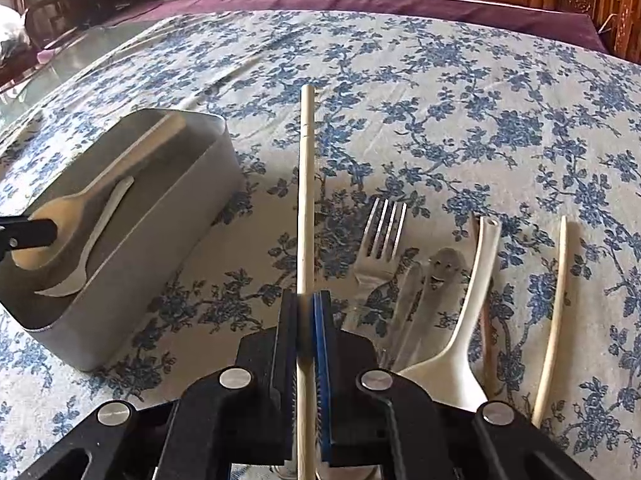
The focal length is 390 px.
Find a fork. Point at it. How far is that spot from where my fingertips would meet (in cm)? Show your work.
Where the fingertips would meet: pixel (307, 314), depth: about 12.9 cm
Fork: pixel (375, 267), depth: about 23.9 cm
Ahead = object depth - fingertip depth = 23.9 - 12.9 = 11.0 cm
Right of the fingertips: about 4.3 cm
Down from the fingertips: about 0.1 cm
Distance = sqrt(ahead^2 + right^2 + down^2) = sqrt(11.0^2 + 4.3^2 + 0.1^2) = 11.8 cm
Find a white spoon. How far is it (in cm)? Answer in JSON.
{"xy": [66, 289], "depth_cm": 25.2}
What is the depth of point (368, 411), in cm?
7.3
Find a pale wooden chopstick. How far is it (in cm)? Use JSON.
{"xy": [561, 267], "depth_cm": 21.2}
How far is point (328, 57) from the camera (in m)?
0.47
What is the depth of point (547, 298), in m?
0.20
